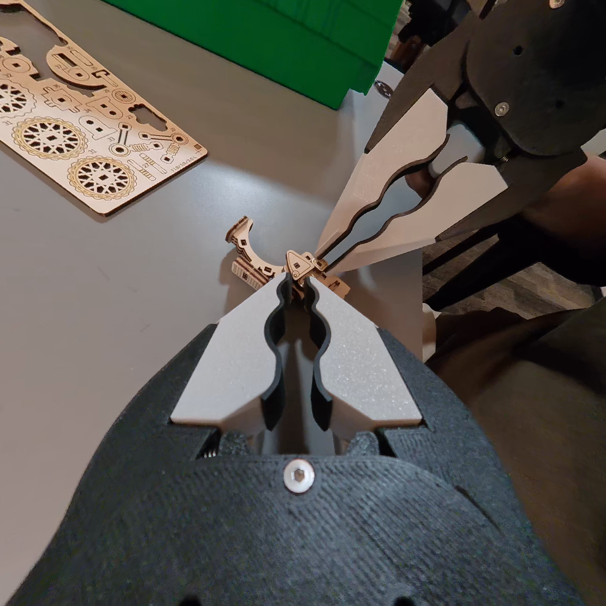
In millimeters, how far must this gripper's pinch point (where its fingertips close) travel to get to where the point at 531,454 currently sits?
199

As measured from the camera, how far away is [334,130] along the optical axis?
0.867 ft

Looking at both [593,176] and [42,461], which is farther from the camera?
[593,176]

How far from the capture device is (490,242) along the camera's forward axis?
64.01 inches

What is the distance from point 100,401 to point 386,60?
7.122 ft

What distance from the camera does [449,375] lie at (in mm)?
230

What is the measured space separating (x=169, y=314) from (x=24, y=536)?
100mm

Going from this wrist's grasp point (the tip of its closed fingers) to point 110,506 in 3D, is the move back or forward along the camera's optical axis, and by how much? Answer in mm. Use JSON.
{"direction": "back", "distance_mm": 103}

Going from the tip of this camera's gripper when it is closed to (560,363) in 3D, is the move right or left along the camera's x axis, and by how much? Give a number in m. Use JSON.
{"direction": "right", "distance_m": 0.212}

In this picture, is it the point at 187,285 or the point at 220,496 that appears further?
the point at 187,285

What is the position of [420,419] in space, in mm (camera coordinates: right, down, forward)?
(30, 30, 64)

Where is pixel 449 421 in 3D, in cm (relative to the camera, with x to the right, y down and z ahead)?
(3.7, 3.0, 6.4)

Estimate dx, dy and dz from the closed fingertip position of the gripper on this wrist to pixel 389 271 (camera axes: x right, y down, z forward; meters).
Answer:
(0.075, -0.013, 0.068)

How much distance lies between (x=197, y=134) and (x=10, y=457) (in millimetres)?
218

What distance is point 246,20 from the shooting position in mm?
213

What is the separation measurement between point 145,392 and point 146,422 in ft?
0.033

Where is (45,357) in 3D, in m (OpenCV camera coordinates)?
(-0.119, 0.025, 0.118)

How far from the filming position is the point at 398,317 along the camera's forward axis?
0.205m

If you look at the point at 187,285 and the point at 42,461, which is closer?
the point at 42,461

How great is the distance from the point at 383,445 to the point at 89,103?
25.8cm

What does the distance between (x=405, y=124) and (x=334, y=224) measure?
2.38 inches

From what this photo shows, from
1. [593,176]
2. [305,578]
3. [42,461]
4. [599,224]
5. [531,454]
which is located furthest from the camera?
[599,224]

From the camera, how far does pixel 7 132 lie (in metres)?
0.145

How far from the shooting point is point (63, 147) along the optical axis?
0.154 metres

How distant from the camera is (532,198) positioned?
0.127 m

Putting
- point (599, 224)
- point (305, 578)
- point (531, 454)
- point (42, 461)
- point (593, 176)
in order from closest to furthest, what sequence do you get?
point (305, 578), point (42, 461), point (531, 454), point (593, 176), point (599, 224)

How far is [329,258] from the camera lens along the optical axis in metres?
0.200
